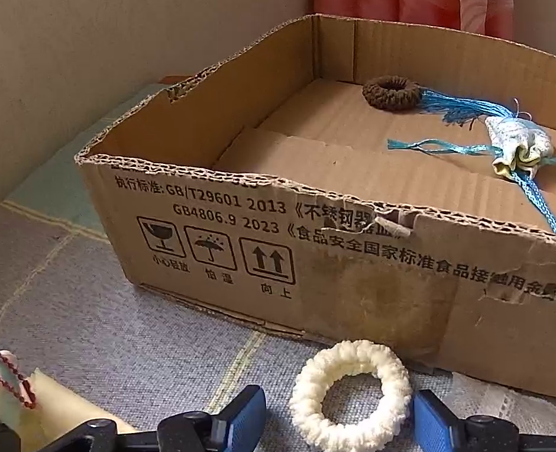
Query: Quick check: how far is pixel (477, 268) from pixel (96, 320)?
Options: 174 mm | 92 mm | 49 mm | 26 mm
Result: 174 mm
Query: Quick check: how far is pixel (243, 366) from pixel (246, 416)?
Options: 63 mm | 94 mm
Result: 63 mm
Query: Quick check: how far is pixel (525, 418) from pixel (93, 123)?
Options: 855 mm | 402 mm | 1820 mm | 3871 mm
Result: 402 mm
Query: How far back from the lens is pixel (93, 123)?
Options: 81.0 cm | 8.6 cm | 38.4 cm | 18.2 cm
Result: 38.4 cm
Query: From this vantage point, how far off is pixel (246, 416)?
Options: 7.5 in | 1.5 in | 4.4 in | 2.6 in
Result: 4.4 in
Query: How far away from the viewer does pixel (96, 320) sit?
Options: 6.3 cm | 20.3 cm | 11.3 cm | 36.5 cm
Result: 20.3 cm
